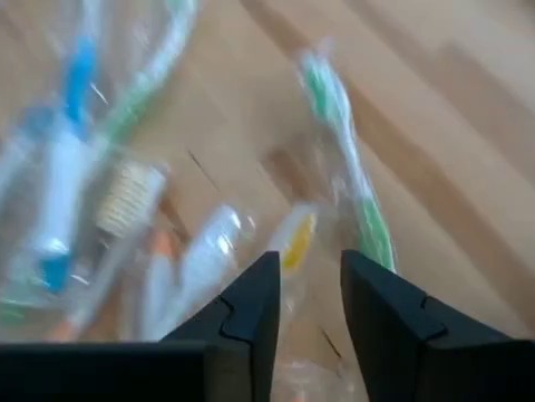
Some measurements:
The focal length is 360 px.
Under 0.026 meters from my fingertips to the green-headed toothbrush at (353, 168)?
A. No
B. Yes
A.
